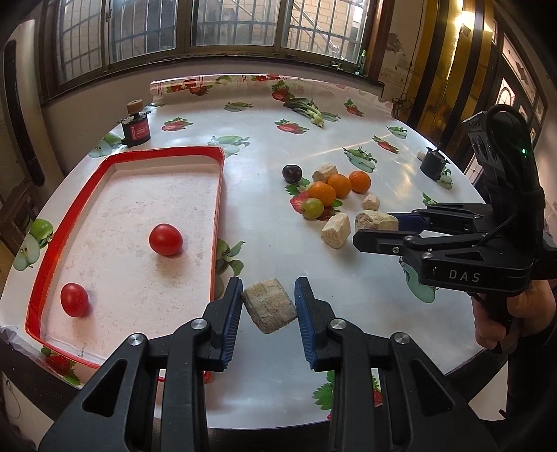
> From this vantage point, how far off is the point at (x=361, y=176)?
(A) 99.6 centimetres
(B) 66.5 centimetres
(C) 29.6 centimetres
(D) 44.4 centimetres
(C) 29.6 centimetres
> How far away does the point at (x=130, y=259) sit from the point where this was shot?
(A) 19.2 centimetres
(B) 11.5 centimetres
(A) 19.2 centimetres
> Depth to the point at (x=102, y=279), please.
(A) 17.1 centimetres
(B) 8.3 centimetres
(A) 17.1 centimetres
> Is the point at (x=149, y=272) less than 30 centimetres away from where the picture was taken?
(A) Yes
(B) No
(A) Yes
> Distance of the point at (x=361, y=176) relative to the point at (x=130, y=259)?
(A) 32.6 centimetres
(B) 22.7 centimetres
(A) 32.6 centimetres
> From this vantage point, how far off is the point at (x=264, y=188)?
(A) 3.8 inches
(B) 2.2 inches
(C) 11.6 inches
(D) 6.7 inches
(C) 11.6 inches
